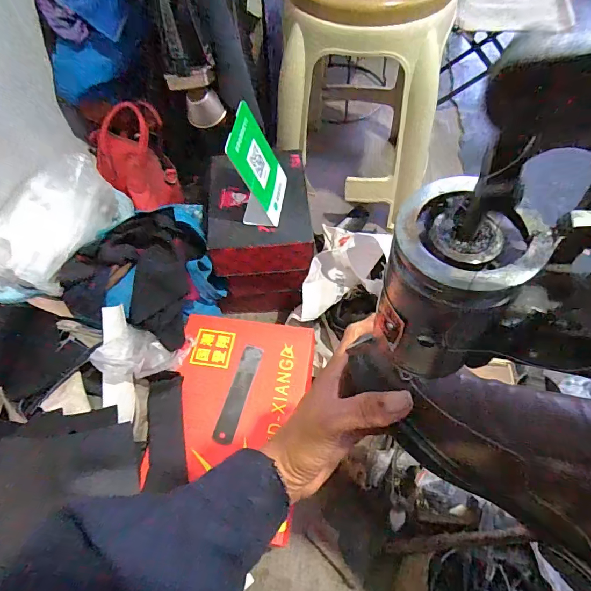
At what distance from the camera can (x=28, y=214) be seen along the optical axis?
64.1 cm

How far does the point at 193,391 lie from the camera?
0.623 m

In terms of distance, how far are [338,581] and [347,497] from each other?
4.50 inches

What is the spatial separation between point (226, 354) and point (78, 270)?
279 mm

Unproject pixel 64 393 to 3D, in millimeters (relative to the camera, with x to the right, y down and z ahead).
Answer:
(-366, 154, 639)

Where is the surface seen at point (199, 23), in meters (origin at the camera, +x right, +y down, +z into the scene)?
(-0.143, -0.406, 0.602)

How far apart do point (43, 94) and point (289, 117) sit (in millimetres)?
492

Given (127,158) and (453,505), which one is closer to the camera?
(453,505)

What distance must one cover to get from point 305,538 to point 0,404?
20.47 inches

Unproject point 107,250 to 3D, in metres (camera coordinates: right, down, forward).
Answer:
(-0.311, -0.074, 0.669)

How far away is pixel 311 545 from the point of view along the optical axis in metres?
0.623

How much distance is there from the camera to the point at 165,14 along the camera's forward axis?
568 mm

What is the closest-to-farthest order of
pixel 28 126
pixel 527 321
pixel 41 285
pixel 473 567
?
pixel 527 321, pixel 473 567, pixel 41 285, pixel 28 126

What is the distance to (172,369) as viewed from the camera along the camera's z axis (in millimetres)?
636

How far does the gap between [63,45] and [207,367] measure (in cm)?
61.6

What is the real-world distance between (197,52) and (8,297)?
0.492 m

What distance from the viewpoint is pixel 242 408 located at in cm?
62.3

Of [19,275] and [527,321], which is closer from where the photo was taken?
[527,321]

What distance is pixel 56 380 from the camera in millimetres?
650

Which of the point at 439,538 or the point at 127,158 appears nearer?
the point at 439,538

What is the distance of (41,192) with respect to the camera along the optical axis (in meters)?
0.676

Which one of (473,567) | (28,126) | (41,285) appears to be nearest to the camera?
(473,567)

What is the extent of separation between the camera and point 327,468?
1.050 ft
